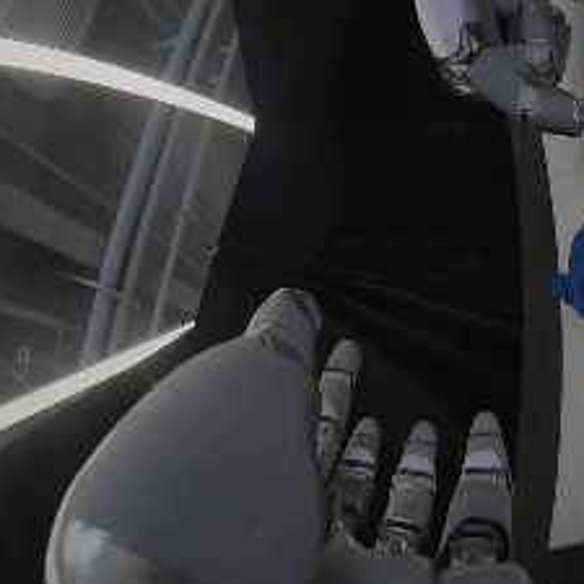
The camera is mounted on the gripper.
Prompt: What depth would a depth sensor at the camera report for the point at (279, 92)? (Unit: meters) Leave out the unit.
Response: 1.64

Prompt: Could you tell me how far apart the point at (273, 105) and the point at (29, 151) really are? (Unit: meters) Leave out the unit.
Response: 1.56

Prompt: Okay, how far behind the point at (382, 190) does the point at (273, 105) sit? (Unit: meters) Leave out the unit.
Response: 0.34

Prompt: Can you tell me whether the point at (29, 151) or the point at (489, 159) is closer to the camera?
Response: point at (489, 159)

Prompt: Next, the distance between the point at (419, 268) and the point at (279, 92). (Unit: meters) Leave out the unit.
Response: 0.99

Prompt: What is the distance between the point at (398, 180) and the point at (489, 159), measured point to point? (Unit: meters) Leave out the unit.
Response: 0.36

